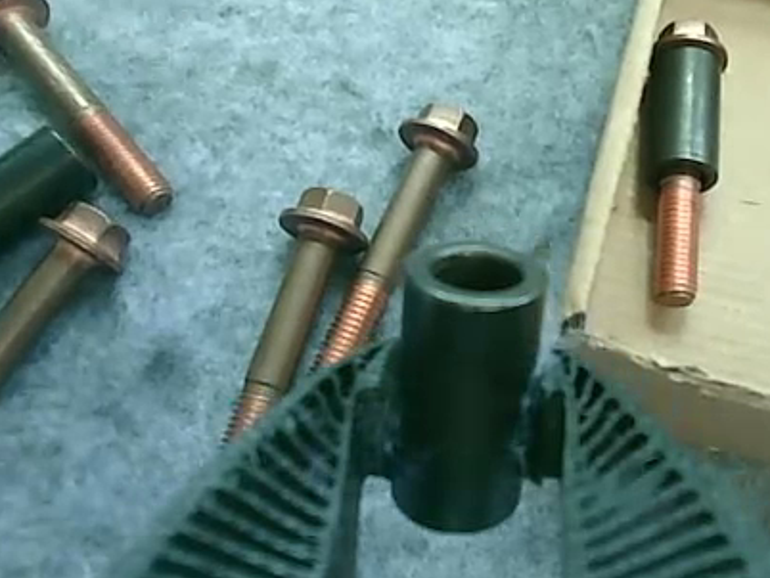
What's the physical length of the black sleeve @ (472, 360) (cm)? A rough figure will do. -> About 4 cm.
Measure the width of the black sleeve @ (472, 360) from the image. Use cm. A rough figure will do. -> About 2 cm.
